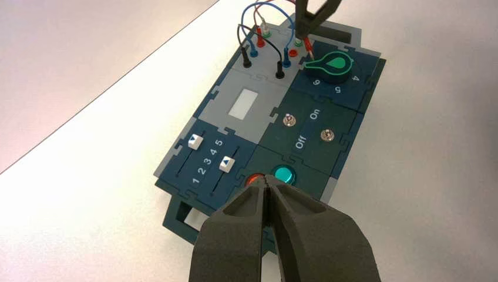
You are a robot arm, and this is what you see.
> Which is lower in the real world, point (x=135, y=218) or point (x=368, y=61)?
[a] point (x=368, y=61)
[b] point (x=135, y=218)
b
